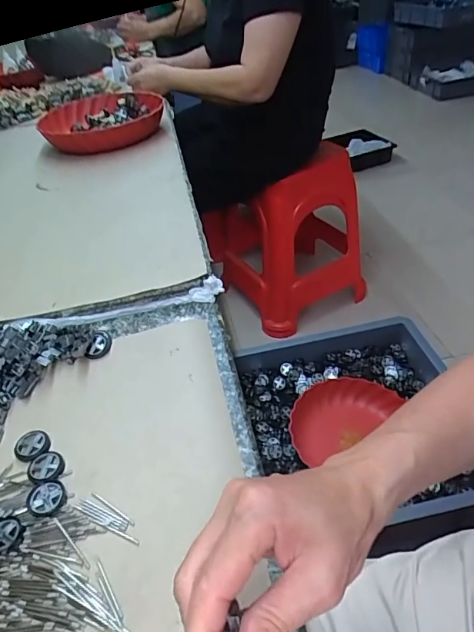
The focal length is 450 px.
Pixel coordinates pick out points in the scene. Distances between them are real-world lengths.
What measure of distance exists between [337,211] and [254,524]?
4.121ft

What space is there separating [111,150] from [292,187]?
1.784 ft

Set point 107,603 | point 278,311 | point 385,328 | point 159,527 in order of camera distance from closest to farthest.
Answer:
1. point 107,603
2. point 159,527
3. point 385,328
4. point 278,311

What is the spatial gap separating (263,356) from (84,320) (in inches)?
20.29

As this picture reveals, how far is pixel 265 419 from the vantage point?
875mm

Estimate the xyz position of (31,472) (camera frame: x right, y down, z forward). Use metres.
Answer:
(-0.163, 0.124, 0.358)

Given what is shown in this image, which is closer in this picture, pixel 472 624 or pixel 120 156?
pixel 472 624

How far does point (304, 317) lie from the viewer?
4.744 ft

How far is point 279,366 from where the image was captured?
3.150ft

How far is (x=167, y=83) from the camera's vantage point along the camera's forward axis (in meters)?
1.033

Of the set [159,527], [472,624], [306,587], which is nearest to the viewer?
[306,587]

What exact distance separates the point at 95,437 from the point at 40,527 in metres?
0.077

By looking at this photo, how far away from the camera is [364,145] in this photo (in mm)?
2134

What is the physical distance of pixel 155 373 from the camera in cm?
42.9

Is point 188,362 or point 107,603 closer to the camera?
point 107,603

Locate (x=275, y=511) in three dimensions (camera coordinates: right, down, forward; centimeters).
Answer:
(1.7, 8.9, 20.6)

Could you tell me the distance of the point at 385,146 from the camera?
2.139 metres

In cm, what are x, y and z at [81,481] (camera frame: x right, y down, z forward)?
(-12.0, 12.8, 35.1)

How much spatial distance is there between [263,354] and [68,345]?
0.551 metres

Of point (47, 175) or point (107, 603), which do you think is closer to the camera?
point (107, 603)

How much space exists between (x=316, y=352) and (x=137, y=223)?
1.570ft

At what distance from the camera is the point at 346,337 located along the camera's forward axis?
96.7cm

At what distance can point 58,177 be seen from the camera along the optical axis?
743mm
